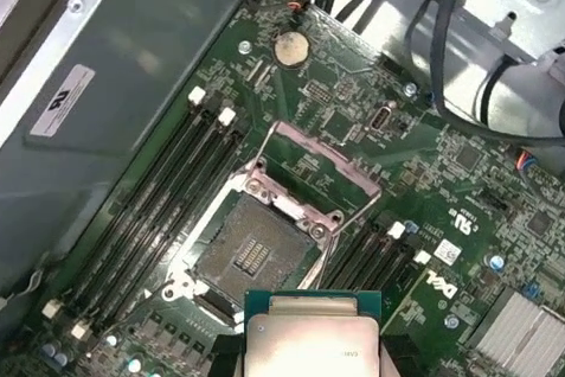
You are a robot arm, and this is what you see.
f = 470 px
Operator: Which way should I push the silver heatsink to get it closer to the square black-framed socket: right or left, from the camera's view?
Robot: left
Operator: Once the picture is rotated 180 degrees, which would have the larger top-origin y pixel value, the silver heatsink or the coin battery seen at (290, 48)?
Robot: the coin battery
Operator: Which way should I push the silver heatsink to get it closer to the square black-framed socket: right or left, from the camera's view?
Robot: left
